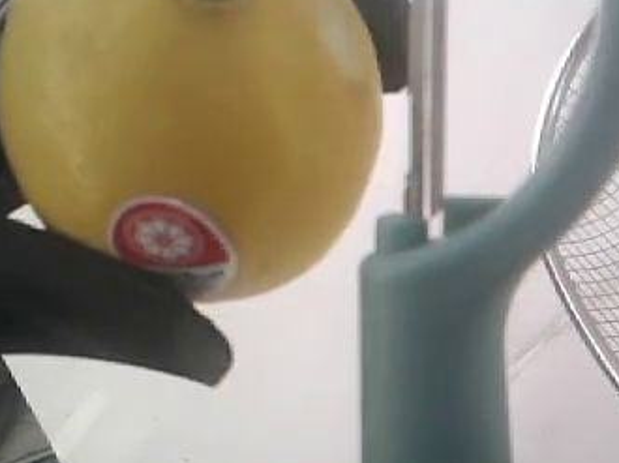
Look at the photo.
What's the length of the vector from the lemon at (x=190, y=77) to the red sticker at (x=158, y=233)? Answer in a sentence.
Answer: Measured in 3D, the distance from the lemon at (x=190, y=77) to the red sticker at (x=158, y=233) is 0.021 meters.
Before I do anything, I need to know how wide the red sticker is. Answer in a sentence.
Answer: For the red sticker, the width is 0.016 meters.
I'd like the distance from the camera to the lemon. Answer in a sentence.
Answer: The scene depth at the lemon is 0.114 meters.
